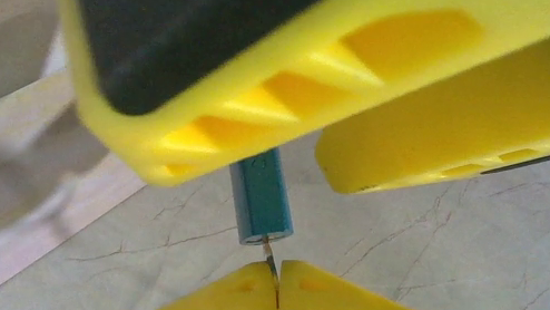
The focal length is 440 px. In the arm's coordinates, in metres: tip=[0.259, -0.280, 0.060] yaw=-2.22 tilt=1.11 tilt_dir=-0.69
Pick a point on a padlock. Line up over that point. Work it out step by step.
Padlock: at (261, 201)
Going straight down, the gripper lands at: (278, 288)
Error right in the image ≈ -0.004 m
Error up in the image ≈ 0.014 m
Image right, in the arm's axes = (cos(yaw), sin(yaw)) = (cos(-2.22), sin(-2.22)) = (-0.605, -0.797)
Image up, in the arm's axes = (-sin(yaw), cos(yaw)) = (0.797, -0.605)
Move = error right × image right + error up × image up = -0.004 × (-0.605, -0.797) + 0.014 × (0.797, -0.605) = (0.014, -0.005) m
New position = tip + move = (0.259, -0.280) + (0.014, -0.005) = (0.273, -0.285) m
Length of the move = √(0.014² + (-0.005)²) = 0.015 m
Lined up before moving (within 0.02 m)? 0.015 < 0.02, so yes
